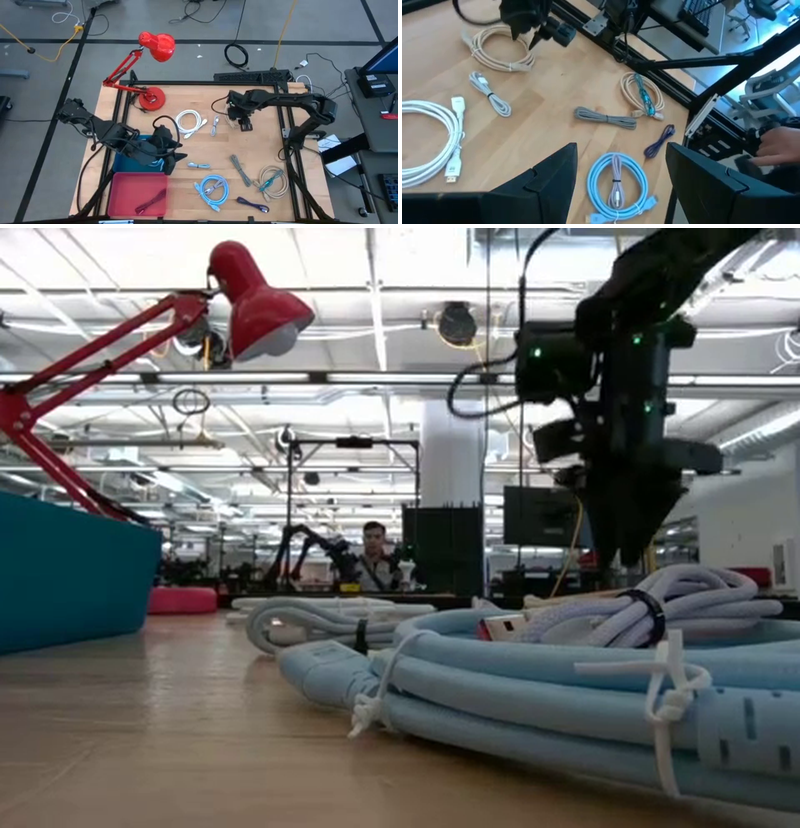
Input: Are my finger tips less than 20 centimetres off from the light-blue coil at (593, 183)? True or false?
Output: False.
